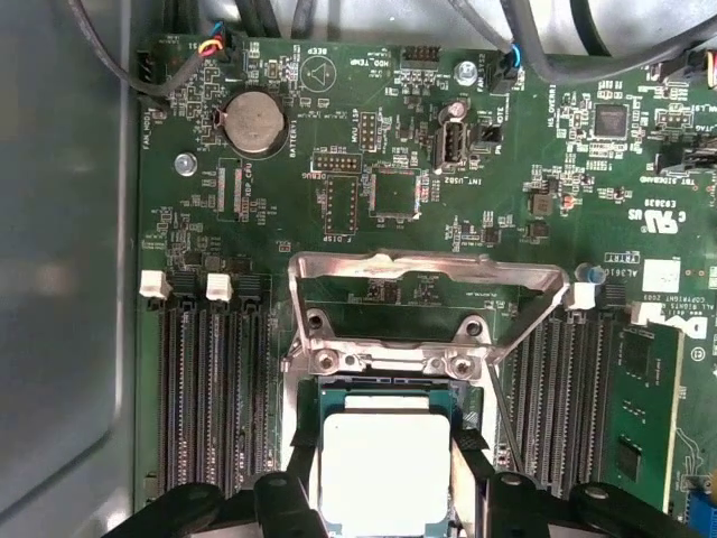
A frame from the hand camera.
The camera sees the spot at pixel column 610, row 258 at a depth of 158 mm.
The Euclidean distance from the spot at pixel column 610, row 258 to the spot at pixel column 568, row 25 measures 88 mm.
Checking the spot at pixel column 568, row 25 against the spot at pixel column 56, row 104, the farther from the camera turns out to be the spot at pixel column 568, row 25.
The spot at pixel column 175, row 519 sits 90 mm from the camera.
